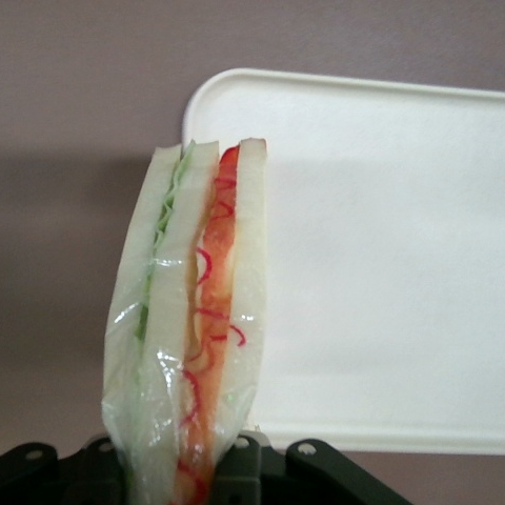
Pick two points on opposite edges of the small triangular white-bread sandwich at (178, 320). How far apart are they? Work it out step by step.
Physical size ~ 4.5 cm
Opposite edges: (108, 317), (263, 325)
Size in the image = sqrt((263 - 108)**2 + (325 - 317)**2) = 155 px
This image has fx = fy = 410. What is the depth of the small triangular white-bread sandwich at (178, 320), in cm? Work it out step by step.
Distance from the camera = focal length * physical size / size in the image = 410 * 4.5 / 155 = 11.9 cm
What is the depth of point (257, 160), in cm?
15.3
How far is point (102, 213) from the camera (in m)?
0.268
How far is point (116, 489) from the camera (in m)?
0.087
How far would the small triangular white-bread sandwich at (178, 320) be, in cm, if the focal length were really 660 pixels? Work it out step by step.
Distance from the camera = focal length * physical size / size in the image = 660 * 4.5 / 155 = 19.2 cm
